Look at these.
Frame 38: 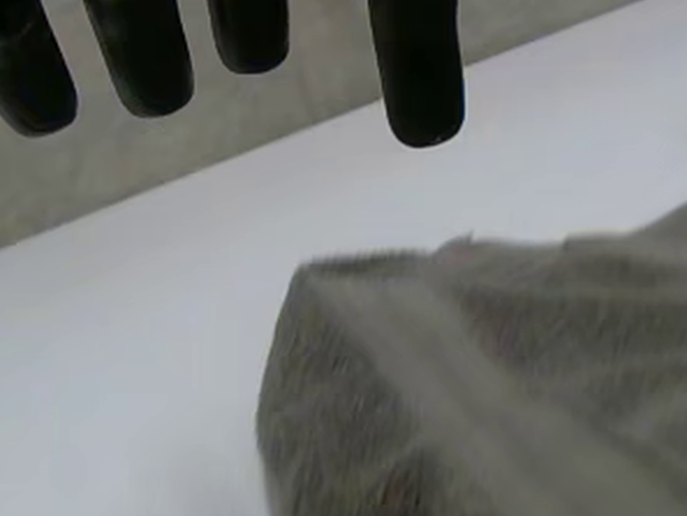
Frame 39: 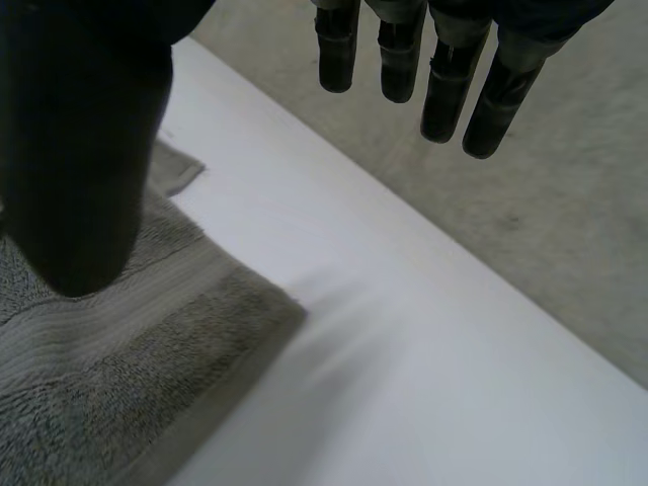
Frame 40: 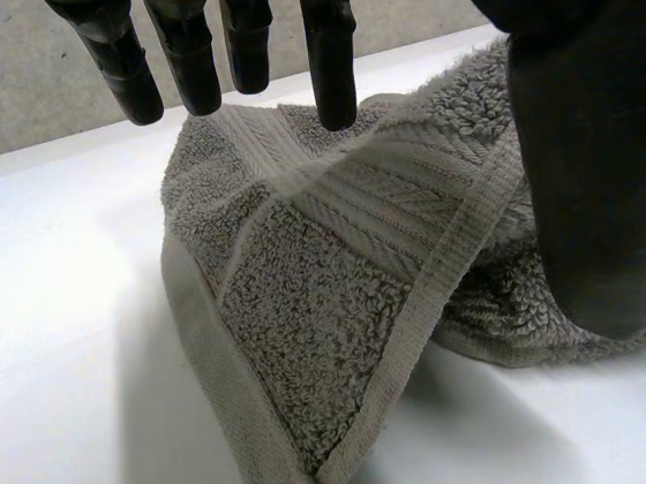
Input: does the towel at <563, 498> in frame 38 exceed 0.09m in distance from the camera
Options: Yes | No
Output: Yes
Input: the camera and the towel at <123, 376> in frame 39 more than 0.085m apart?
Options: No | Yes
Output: Yes
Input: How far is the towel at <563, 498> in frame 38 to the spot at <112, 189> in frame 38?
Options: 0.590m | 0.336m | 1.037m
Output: 0.590m
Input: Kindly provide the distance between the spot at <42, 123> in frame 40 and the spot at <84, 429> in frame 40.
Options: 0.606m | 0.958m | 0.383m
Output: 0.606m
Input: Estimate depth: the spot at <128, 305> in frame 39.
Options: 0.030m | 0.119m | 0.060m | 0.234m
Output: 0.234m
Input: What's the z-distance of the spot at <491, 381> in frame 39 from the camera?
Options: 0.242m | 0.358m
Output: 0.358m
